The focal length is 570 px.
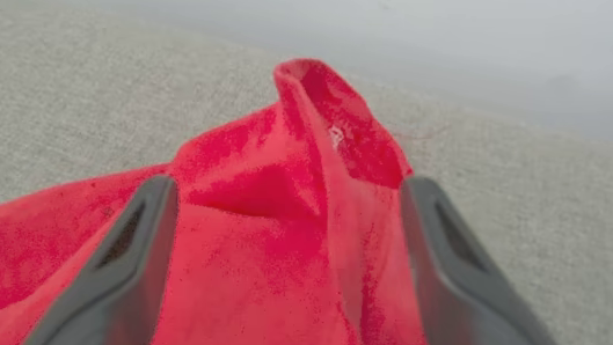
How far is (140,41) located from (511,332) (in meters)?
0.254

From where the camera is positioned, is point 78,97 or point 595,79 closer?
point 78,97

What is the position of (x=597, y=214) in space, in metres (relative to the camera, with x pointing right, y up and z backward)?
(0.114, -0.016, -0.227)

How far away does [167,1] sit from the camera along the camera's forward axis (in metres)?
0.453

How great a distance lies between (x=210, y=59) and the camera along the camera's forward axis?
0.278 m

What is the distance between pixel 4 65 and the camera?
0.862 ft

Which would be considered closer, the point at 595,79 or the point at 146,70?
the point at 146,70

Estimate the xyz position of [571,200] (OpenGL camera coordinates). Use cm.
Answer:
(10.6, -1.1, -23.1)

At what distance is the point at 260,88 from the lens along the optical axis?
0.871 feet

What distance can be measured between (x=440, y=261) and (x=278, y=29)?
0.374 metres

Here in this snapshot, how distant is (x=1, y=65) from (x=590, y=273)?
26.9 cm

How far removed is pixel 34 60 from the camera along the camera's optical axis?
0.267 m

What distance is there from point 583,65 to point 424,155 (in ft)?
0.644

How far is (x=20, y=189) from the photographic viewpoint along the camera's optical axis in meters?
0.213

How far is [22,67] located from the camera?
0.263 m

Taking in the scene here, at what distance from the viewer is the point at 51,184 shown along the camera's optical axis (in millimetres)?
216

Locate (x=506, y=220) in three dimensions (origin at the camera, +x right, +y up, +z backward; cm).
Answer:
(7.6, -1.8, -22.1)

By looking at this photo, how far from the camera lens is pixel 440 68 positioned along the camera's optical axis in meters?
0.415

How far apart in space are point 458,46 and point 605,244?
211 millimetres

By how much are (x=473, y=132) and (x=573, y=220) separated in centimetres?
5.6
